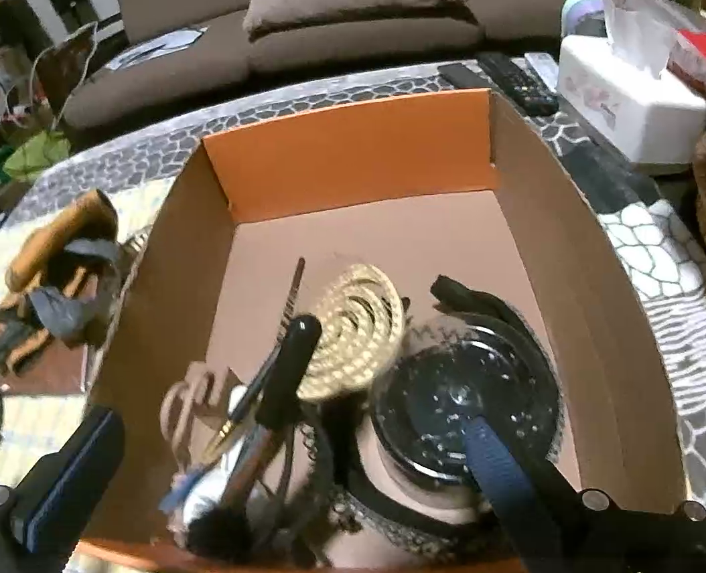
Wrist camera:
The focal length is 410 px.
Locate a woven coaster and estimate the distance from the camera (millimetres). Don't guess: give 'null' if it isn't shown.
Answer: [360, 329], 223 millimeters
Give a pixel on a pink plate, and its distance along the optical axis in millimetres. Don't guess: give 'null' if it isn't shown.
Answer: null
